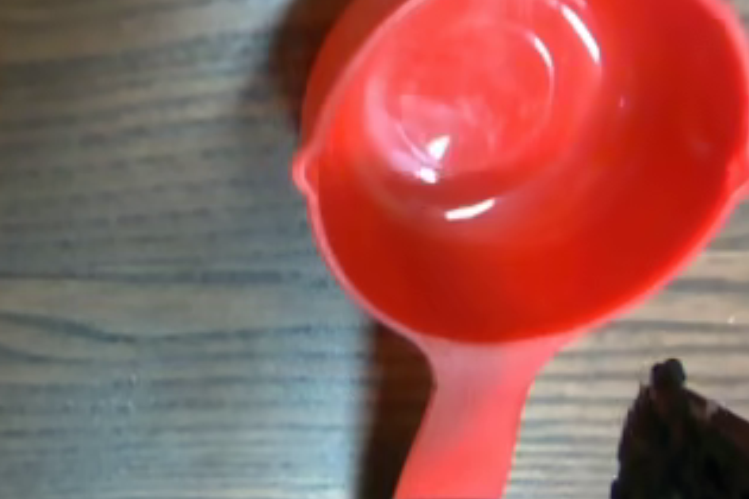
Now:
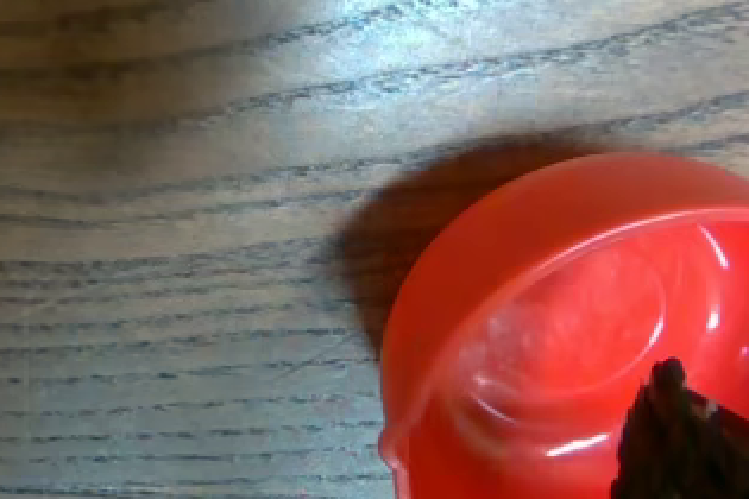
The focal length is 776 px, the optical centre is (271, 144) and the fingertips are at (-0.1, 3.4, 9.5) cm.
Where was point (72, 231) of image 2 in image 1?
[27, 34]
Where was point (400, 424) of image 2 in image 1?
[307, 148]
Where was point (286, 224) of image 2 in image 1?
[217, 20]
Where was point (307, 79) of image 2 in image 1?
out of view
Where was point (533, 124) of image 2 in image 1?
out of view
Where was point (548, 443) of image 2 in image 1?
[454, 203]
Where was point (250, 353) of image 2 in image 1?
[192, 140]
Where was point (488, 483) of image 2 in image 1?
[403, 238]
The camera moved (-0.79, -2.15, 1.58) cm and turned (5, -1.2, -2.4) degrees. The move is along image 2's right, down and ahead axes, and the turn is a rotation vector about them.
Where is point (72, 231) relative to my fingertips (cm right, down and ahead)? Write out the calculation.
Same point in image 1: (27, 34)
Lens distortion: small
Without the rotation = (27, 34) rotated by (-5, 1.2, 2.4) degrees = (50, 93)
Disparity in y = 93 - 231 = -138 px
Pixels from centre = 93 - 144 = -51 px
Depth = (focal length * move down - pixels from centre * move ahead) / disparity = (776 * (-2.15) - (-51) * 1.58) / (-138) = (-1668.4 - (-80.58)) / (-138) = -1587.82 / (-138) = 11.5 cm
Right of the camera = (x - centre x) * depth / focal length = (72 - 271) * 11.5 / 776 = -2.9 cm
Down from the camera = (y - centre y) * depth / focal length = (231 - 144) * 11.5 / 776 = 1.3 cm
From the fingertips = (right, down, depth) - fingertips = (-2.9, 1.3, 11.5) - (-0.1, 3.4, 9.5) = (-2.8, -2.1, 2.0) cm
If I closed now, would that point be between the fingertips? no
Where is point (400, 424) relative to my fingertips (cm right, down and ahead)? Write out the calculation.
Same point in image 1: (307, 148)
Lens distortion: small
Without the rotation = (307, 148) rotated by (-5, 1.2, 2.4) degrees = (322, 218)
Disparity in y = 218 - 424 = -206 px
Pixels from centre = 218 - 144 = 74 px
Depth = (focal length * move down - pixels from centre * move ahead) / disparity = (776 * (-2.15) - 74 * 1.58) / (-206) = (-1668.4 - 116.92) / (-206) = -1785.32 / (-206) = 8.7 cm
Right of the camera = (x - centre x) * depth / focal length = (400 - 271) * 8.7 / 776 = 1.4 cm
Down from the camera = (y - centre y) * depth / focal length = (424 - 144) * 8.7 / 776 = 3.1 cm
From the fingertips = (right, down, depth) - fingertips = (1.4, 3.1, 8.7) - (-0.1, 3.4, 9.5) = (1.5, -0.3, -0.8) cm
If I closed now, would that point be between the fingertips? yes
